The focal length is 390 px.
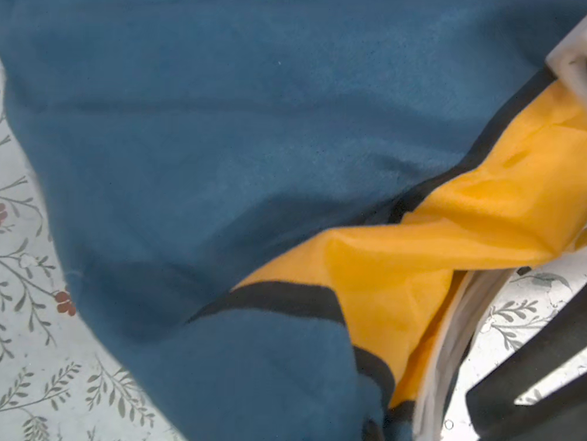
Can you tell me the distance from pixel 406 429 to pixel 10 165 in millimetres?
307

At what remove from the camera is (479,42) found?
0.153 meters

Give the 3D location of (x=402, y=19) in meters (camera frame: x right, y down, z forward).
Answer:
(0.048, -0.083, 0.167)

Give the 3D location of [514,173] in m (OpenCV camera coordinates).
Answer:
(0.082, -0.016, 0.134)

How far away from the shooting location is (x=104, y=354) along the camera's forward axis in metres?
0.271

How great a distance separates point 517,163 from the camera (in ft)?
0.439

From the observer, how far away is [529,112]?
133 millimetres

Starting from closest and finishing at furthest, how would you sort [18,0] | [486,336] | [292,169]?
1. [292,169]
2. [486,336]
3. [18,0]

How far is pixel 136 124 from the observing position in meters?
0.200

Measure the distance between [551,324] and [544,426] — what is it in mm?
43

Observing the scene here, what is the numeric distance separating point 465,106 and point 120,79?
0.167 meters

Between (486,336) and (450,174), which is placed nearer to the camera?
(450,174)

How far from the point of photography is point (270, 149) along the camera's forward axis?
170 mm

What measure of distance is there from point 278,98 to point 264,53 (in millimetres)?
24

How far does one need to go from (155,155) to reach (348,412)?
5.66 inches

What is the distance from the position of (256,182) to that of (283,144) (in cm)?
1.9

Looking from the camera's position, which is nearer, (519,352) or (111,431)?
(519,352)

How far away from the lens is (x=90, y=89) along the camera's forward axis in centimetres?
21.8

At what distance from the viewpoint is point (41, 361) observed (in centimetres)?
28.3

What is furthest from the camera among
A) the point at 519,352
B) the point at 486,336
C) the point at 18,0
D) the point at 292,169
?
the point at 18,0

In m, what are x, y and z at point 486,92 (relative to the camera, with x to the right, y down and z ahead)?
(0.080, -0.050, 0.151)

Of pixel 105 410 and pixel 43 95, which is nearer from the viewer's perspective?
pixel 43 95

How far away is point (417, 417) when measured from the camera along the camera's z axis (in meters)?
0.103
